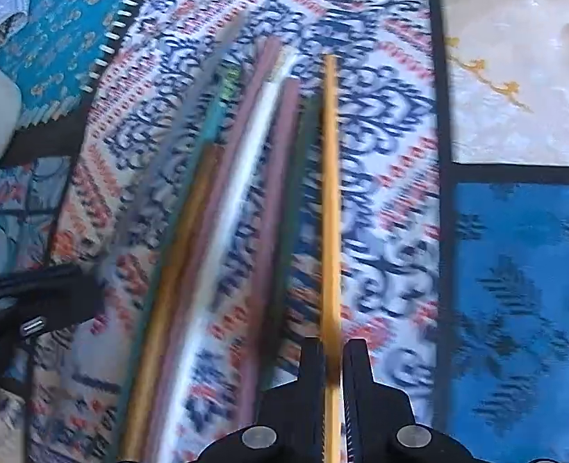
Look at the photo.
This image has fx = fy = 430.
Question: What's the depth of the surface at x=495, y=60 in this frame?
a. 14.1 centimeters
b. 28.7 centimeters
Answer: a.

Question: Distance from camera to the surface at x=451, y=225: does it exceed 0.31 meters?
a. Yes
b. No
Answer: b.

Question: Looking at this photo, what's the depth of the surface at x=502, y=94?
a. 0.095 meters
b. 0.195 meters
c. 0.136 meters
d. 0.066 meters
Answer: c.

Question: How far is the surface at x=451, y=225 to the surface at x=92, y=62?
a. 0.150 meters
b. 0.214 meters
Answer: b.

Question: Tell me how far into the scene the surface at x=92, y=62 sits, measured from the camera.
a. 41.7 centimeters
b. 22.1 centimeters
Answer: b.

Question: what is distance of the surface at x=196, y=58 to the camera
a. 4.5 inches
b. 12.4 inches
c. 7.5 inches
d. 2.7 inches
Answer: c.

